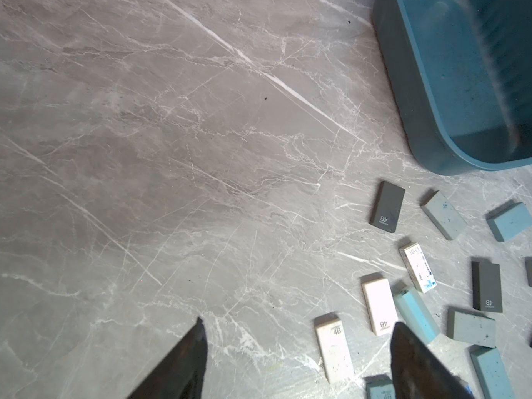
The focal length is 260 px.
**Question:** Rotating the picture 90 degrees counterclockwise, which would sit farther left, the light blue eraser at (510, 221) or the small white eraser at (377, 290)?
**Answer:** The light blue eraser.

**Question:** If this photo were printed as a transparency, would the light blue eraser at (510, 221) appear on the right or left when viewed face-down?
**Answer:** Left.

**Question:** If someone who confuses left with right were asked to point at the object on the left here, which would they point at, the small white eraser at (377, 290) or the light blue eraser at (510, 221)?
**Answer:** The light blue eraser.

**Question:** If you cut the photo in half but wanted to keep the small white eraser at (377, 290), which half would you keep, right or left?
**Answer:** Right.

